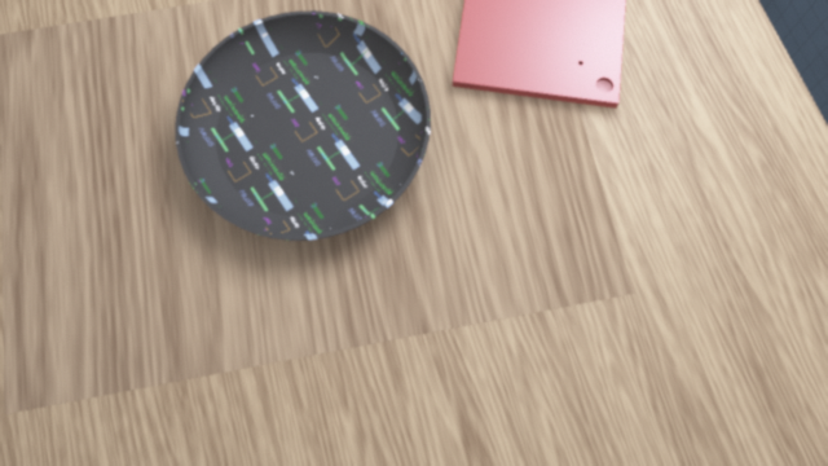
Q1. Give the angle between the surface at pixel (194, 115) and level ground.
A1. 44 degrees

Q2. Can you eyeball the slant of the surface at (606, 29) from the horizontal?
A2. 0 degrees

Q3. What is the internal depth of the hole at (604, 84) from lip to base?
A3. 4 mm

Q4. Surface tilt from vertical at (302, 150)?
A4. 90 degrees

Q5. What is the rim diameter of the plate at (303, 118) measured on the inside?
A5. 182 mm

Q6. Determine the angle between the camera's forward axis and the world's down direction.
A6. 19 degrees

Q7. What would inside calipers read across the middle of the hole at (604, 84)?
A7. 14 mm

